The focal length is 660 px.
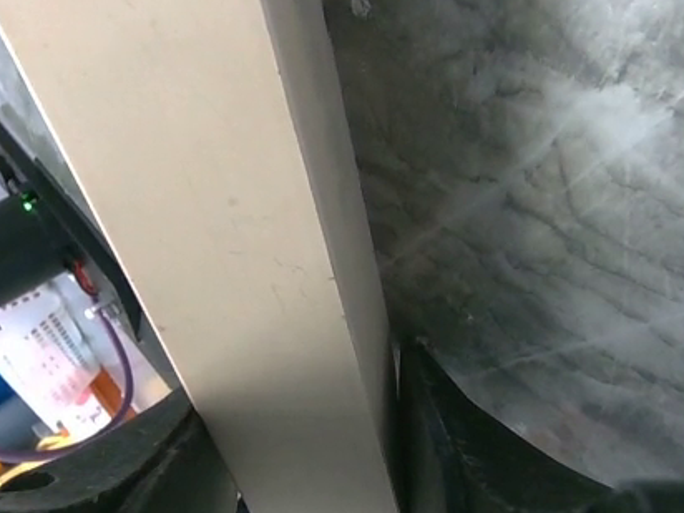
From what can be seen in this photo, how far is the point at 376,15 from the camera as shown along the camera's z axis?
0.330 ft

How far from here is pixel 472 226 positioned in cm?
10.9

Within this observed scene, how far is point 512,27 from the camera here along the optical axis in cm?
8.2

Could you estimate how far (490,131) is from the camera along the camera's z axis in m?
0.094

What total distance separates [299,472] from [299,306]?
0.126 feet

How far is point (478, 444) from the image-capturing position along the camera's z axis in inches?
3.41

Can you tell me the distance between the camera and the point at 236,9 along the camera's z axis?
0.063m

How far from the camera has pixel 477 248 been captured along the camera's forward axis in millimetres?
111

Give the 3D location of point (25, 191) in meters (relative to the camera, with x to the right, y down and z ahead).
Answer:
(-0.210, -0.043, 0.435)

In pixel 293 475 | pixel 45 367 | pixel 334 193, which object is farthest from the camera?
pixel 45 367

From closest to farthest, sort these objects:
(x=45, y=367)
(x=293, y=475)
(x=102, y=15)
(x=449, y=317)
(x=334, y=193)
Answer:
(x=102, y=15) < (x=334, y=193) < (x=293, y=475) < (x=449, y=317) < (x=45, y=367)

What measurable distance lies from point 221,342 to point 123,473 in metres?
0.021

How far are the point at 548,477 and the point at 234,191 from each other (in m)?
0.049

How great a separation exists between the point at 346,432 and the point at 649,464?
0.050 m

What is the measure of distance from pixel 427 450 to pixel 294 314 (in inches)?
1.14

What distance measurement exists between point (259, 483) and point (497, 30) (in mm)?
81

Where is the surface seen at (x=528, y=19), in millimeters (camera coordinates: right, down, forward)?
(23, -29, 79)

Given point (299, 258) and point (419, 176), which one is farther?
point (419, 176)

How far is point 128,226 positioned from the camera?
0.079 meters

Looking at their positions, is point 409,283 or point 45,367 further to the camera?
point 45,367

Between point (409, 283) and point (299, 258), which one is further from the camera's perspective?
point (409, 283)

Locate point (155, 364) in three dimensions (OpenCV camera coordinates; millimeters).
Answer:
(-136, 79, 475)

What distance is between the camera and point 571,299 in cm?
9.9
